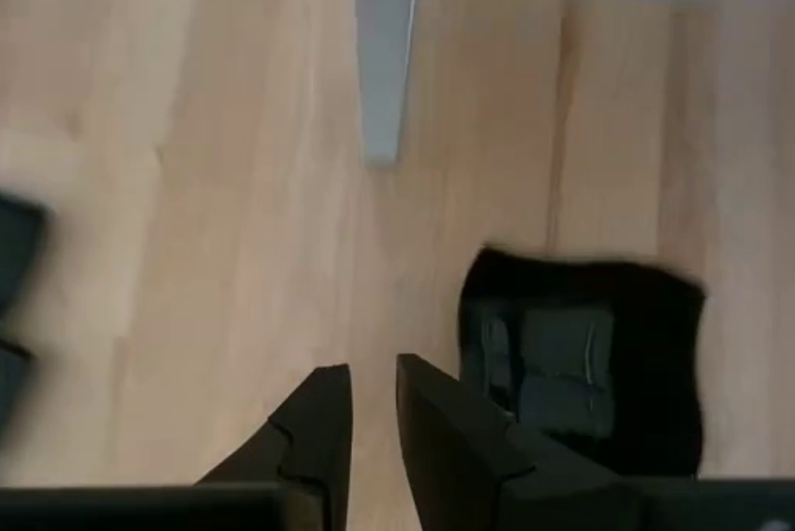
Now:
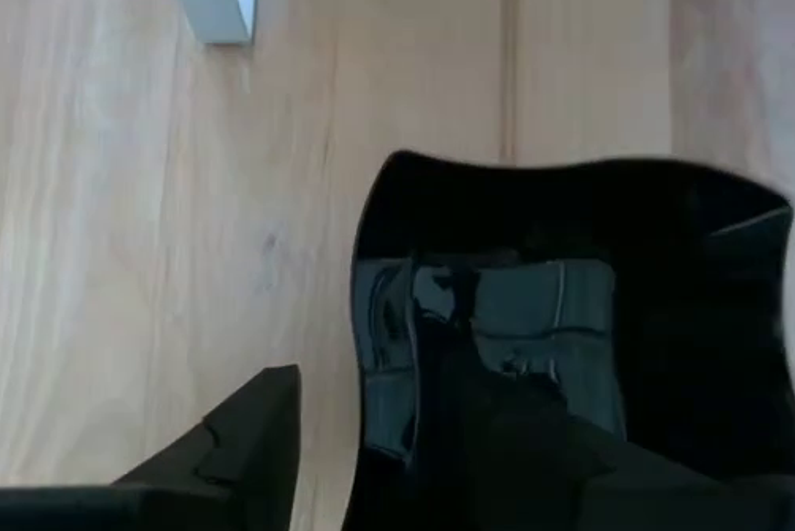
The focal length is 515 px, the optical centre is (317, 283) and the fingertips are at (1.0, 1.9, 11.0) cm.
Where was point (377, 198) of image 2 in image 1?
[471, 278]
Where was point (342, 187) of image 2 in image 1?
[447, 256]
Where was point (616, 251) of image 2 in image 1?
[614, 305]
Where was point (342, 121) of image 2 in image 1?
[450, 216]
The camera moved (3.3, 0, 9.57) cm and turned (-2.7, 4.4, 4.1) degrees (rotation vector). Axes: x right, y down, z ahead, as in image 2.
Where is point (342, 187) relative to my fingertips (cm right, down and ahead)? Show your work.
Same point in image 1: (447, 256)
Lens distortion: small
With the camera's turn undone = (447, 256) rotated by (2.7, -4.4, -4.1) degrees = (403, 224)
Shift in x = 403 - 342 = 61 px
Pixels from centre = 403 - 317 = 86 px
Depth = (focal length · move right - pixels from centre · move ahead) / shift = (515 · 3.3 - 86 · 9.57) / 61 = (1699.5 - 823.02) / 61 = 876.48 / 61 = 14.4 cm
Right of the camera = (x - centre x) · depth / focal length = (342 - 317) · 14.4 / 515 = 0.7 cm
Down from the camera = (y - centre y) · depth / focal length = (187 - 283) · 14.4 / 515 = -2.7 cm
From the fingertips = (right, down, depth) - fingertips = (0.7, -2.7, 14.4) - (1.0, 1.9, 11.0) = (-0.3, -4.6, 3.4) cm
If I closed now, would that point be between the fingertips? no
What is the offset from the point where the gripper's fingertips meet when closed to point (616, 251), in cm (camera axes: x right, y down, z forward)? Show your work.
Same point in image 1: (614, 305)
Lens distortion: small
With the camera's turn undone = (614, 305) rotated by (2.7, -4.4, -4.1) degrees = (563, 261)
Shift in x = 563 - 616 = -53 px
Pixels from centre = 563 - 317 = 246 px
Depth = (focal length · move right - pixels from centre · move ahead) / shift = (515 · 3.3 - 246 · 9.57) / (-53) = (1699.5 - 2354.22) / (-53) = -654.72 / (-53) = 12.4 cm
Right of the camera = (x - centre x) · depth / focal length = (616 - 317) · 12.4 / 515 = 7.2 cm
Down from the camera = (y - centre y) · depth / focal length = (251 - 283) · 12.4 / 515 = -0.8 cm
From the fingertips = (right, down, depth) - fingertips = (7.2, -0.8, 12.4) - (1.0, 1.9, 11.0) = (6.2, -2.7, 1.4) cm
If I closed now, would that point be between the fingertips? no
